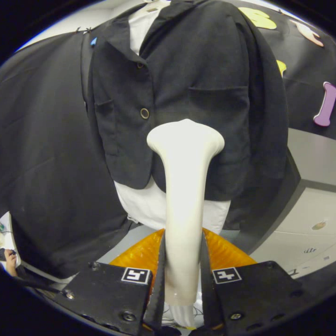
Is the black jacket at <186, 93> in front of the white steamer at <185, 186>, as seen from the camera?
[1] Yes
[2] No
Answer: [2]
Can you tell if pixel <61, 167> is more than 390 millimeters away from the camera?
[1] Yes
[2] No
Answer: [1]
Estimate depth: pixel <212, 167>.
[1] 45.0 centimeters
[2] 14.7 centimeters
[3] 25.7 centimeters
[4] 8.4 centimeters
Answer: [3]
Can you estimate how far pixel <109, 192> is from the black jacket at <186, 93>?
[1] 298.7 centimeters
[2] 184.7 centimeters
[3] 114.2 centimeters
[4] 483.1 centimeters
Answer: [3]
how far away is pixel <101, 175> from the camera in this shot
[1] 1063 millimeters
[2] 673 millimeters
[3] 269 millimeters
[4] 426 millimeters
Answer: [1]
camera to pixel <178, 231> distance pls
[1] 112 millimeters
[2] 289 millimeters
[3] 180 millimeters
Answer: [1]
